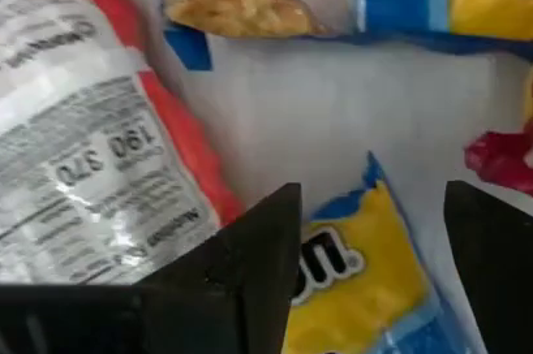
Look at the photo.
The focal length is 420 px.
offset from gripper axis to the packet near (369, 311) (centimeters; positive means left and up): [+0.1, -2.4]
